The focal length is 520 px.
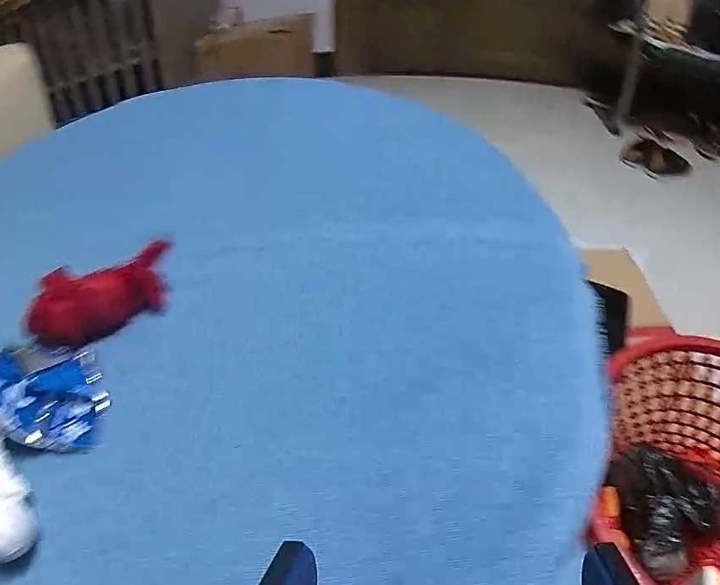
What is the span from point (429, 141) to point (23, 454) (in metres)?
0.410

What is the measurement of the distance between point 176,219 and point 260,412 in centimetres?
22.1

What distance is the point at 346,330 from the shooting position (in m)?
0.291

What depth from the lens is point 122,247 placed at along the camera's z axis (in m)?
0.388

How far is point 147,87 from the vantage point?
1.937 m

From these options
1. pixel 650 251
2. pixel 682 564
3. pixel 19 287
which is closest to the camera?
pixel 682 564

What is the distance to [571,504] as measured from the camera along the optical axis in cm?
20.1

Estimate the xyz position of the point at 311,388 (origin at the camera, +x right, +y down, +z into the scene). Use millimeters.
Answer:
(-25, 48, 262)

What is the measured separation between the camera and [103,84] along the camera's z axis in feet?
6.276

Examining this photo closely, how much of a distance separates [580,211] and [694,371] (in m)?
1.263

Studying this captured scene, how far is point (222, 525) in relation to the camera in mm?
208

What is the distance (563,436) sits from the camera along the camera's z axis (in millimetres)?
227

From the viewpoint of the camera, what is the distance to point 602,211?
58.64 inches

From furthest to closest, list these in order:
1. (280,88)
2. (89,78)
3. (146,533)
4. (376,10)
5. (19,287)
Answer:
(376,10) → (89,78) → (280,88) → (19,287) → (146,533)

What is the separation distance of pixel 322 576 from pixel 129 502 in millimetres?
106

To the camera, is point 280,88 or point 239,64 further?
point 239,64

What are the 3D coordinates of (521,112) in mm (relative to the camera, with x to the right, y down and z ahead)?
(661, -820, 2104)

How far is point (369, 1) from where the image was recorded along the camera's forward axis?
7.459ft

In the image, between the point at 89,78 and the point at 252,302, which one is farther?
the point at 89,78

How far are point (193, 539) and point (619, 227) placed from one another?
59.82 inches

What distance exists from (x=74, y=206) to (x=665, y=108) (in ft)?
8.797

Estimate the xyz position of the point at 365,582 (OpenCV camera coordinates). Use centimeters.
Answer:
(-0.1, 11.5, 18.4)

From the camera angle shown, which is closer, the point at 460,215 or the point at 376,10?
the point at 460,215
